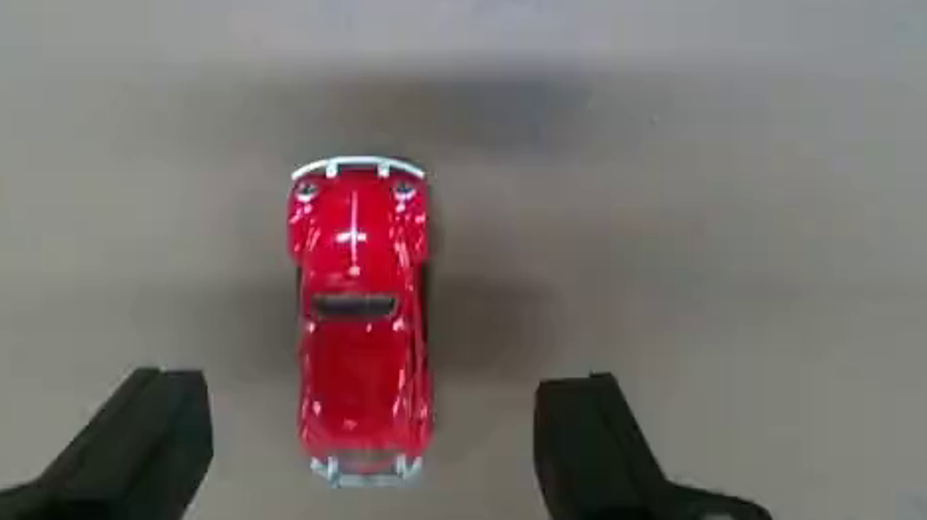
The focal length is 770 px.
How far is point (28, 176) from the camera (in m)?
0.264
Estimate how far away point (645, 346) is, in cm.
26.9
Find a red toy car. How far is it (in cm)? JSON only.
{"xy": [362, 323], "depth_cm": 23.7}
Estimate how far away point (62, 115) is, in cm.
25.9
